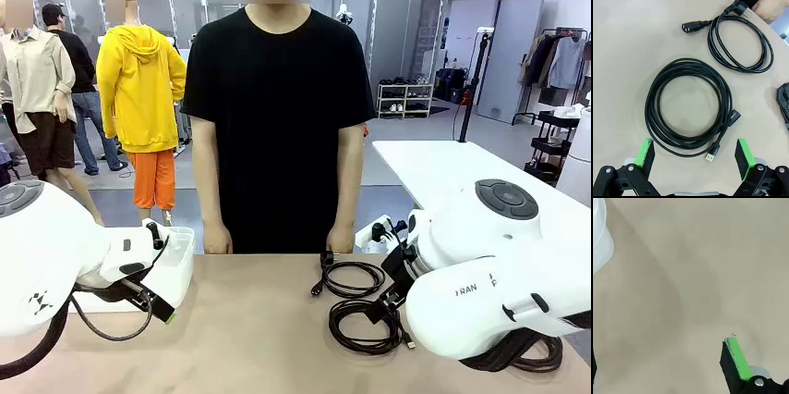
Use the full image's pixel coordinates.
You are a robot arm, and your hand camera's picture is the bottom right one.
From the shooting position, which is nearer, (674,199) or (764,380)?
(764,380)

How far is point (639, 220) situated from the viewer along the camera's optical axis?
0.811 ft

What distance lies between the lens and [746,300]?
0.806 ft

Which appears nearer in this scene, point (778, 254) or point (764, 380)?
point (764, 380)

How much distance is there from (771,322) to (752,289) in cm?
4.3

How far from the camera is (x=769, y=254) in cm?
25.0

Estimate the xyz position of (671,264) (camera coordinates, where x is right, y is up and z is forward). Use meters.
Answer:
(-0.021, 0.034, 0.245)

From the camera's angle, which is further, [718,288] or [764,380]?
[718,288]

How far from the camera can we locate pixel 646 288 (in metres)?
0.24

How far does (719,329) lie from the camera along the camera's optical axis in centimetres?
24.3

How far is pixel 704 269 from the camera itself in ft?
0.81

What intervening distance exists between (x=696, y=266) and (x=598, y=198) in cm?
13.5

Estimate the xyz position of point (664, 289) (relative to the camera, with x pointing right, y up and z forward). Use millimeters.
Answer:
(-29, 7, 244)

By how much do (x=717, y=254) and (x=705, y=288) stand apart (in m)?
0.04

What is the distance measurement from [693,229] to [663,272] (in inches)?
2.34

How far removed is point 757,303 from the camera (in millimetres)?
246

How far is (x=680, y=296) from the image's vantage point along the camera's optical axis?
0.799 ft
